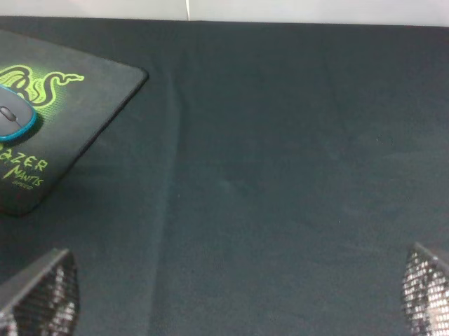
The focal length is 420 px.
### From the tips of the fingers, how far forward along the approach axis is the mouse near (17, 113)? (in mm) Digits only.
368

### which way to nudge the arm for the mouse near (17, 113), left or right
left

